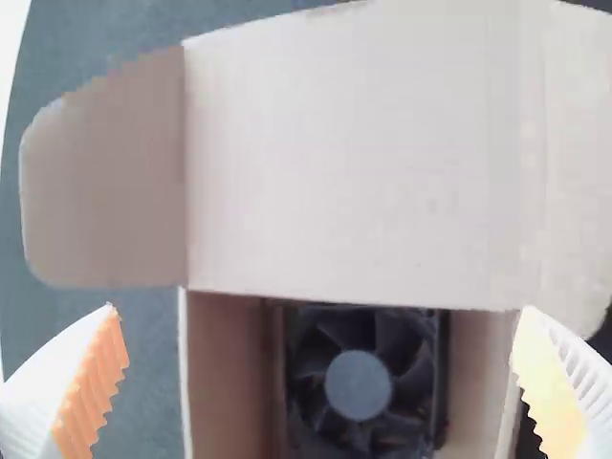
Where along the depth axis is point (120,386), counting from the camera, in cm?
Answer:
Approximately 42.1cm.
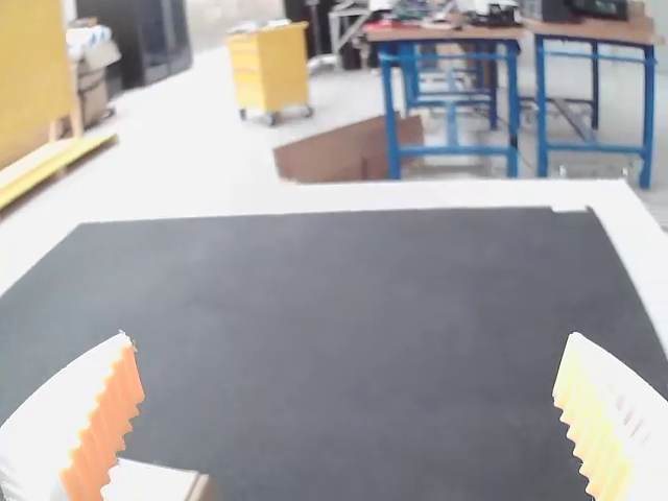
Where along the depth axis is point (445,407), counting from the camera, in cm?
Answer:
Approximately 52.6cm.
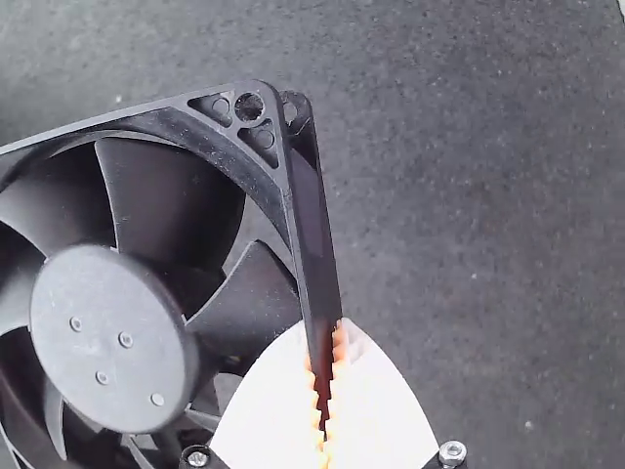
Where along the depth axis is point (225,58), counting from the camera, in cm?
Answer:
Approximately 23.0cm.
